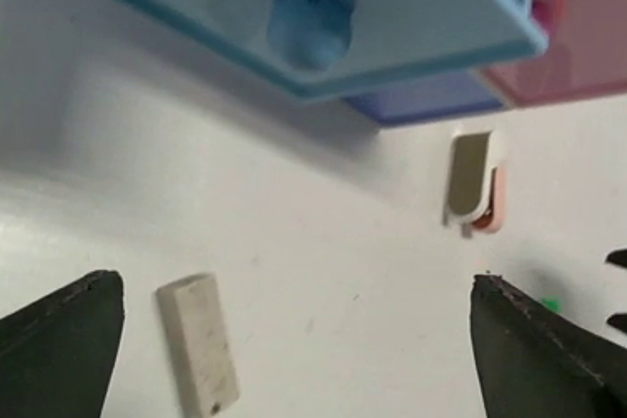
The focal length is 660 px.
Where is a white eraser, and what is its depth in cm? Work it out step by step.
Location: (190, 308)
Endpoints: (184, 281), (213, 414)
Apparent size = sqrt((213 - 184)^2 + (414 - 281)^2) = 136 px
Actual size: about 5.4 cm
Distance = focal length * actual size / apparent size = 660 * 5.4 / 136 = 26.2 cm
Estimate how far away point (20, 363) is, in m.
0.101
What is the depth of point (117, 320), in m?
0.149
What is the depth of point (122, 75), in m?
0.247
